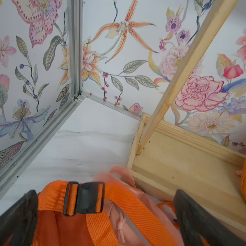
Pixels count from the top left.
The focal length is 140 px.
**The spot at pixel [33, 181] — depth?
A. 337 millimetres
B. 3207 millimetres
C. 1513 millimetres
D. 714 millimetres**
A

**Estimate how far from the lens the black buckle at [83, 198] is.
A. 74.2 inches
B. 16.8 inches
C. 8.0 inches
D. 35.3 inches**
C

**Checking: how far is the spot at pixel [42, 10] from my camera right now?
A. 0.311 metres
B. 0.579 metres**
A

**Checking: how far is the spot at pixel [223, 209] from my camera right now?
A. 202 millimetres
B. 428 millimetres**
B

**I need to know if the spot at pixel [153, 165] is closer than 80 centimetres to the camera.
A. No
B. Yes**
B

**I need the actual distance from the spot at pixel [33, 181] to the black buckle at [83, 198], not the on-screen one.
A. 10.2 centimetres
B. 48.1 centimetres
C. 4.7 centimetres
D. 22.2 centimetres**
D

